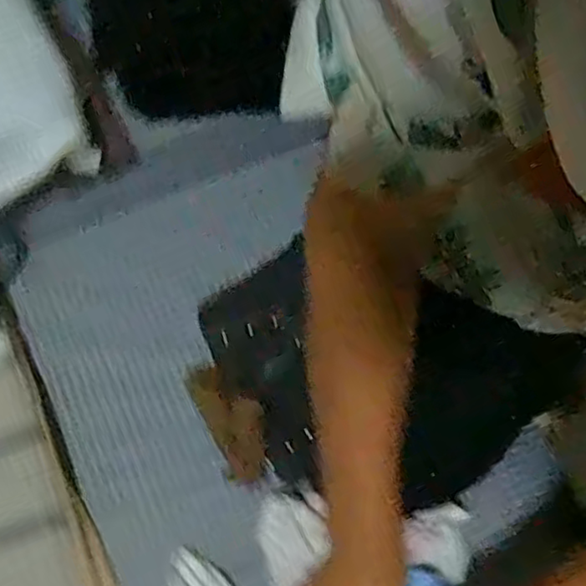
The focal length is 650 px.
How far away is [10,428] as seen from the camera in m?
0.560

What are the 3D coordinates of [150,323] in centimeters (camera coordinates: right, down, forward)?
(-14.7, 3.2, 65.8)

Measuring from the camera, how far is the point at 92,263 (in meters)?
0.641

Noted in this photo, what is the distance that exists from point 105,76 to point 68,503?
15.04 inches

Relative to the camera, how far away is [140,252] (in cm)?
65.8

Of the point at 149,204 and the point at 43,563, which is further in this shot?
the point at 149,204

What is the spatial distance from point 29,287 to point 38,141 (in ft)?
0.457

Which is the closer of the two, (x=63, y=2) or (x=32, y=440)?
(x=32, y=440)

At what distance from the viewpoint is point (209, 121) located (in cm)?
64.7

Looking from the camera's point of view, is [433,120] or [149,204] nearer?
[433,120]

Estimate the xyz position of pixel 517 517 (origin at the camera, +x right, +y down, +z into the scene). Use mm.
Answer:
(196, 198, 577)

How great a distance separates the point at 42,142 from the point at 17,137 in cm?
2.2

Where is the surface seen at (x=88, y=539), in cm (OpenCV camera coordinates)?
(-17.5, 21.0, 53.0)

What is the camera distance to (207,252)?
0.676 meters

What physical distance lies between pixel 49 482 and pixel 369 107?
431mm

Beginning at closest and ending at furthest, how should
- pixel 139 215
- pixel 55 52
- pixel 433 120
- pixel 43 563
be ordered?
pixel 433 120 → pixel 43 563 → pixel 55 52 → pixel 139 215

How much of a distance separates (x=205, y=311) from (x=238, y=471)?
15.0 centimetres

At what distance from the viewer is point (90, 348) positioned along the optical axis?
63.4 cm

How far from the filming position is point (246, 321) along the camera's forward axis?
1.981 feet

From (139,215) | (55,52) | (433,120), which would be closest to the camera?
(433,120)

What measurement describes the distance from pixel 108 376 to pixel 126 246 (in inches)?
5.21

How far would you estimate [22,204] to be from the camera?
0.602m

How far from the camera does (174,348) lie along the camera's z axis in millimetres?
658
